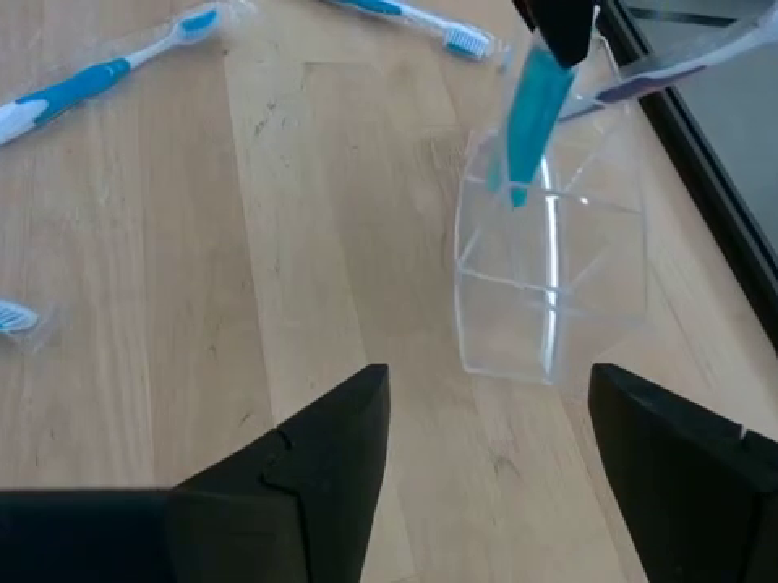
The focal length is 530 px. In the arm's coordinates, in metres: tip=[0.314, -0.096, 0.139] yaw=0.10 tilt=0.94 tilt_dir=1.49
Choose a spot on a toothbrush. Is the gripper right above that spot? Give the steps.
Toothbrush: at (17, 119)
Going straight down, the gripper lands at: (386, 505)
Gap right in the picture ≈ -0.195 m
Gap up in the picture ≈ 0.164 m
Picture right, in the arm's axes = (cos(yaw), sin(yaw)) = (cos(0.10), sin(0.10)) = (0.995, 0.100)
Picture up, in the arm's axes = (-sin(yaw), cos(yaw)) = (-0.100, 0.995)
Move = gap right * picture right + gap up * picture up = -0.195 * (0.995, 0.100) + 0.164 * (-0.100, 0.995) = (-0.210, 0.144) m
New position = tip + move = (0.314, -0.096) + (-0.210, 0.144) = (0.104, 0.048) m
Length of the move = sqrt((-0.210)^2 + 0.144^2) = 0.255 m
Lined up (within 0.02 m)? 0.255 >= 0.02, so no
